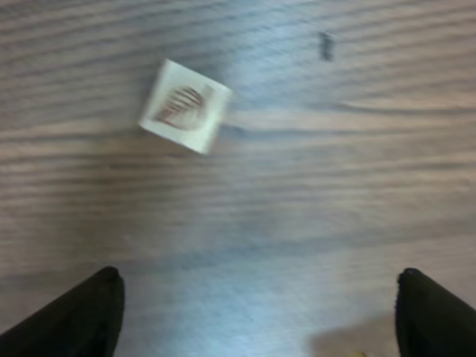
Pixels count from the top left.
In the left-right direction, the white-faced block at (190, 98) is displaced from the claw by 26 mm left.
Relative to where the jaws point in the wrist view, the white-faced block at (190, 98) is 28 mm up.
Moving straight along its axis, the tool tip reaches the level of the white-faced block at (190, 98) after 76 mm.
